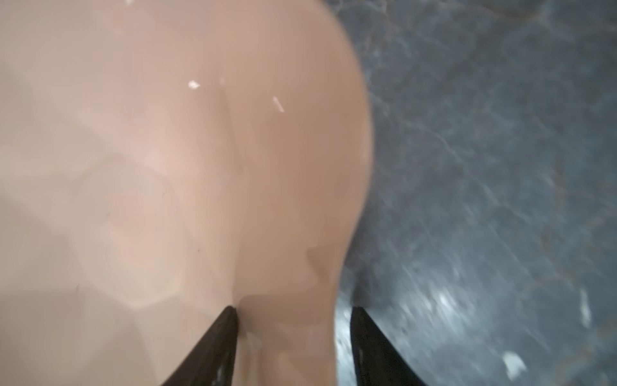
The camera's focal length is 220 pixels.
depth from camera for the bowl at pixel column 167, row 167
Give it in inches. Round it. Say it as you would aloud. four inches
Depth to pixel column 381, row 145, please. Give it in inches. Round it. Say it as you would aloud. four inches
Say how far pixel column 430, row 79 is from the bowl at pixel column 167, row 167. Give it in inches. Round it. Say it as you would aloud. five inches
Please give distance of pixel column 526, row 103 from pixel column 503, row 331. Give it in inches. Round it. Say it as you would aloud. three inches
Estimate the camera's range to pixel column 548, row 319. Give it in inches. Round it. Say it as you would aloud. three inches
Tell me the distance from the viewpoint to pixel column 209, row 145. Give it in inches. Round it. Say it as you would aloud. four inches
What's the depth of pixel column 503, row 331 in this frame, in inches? Round it. Say it as you would aloud. four inches
